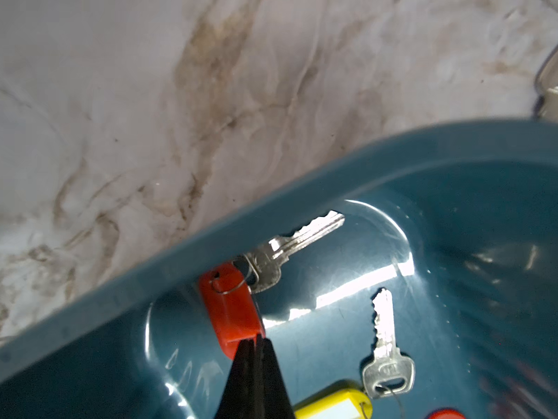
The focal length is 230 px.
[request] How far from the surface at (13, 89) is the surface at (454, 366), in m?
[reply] 0.221 m
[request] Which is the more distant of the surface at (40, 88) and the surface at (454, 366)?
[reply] the surface at (454, 366)
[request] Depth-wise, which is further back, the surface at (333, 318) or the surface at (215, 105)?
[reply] the surface at (333, 318)
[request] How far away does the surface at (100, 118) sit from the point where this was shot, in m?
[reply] 0.088 m
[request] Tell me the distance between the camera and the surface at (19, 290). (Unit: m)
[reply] 0.097 m
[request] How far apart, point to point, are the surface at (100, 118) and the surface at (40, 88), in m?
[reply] 0.025 m
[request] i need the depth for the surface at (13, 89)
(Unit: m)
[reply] 0.083 m
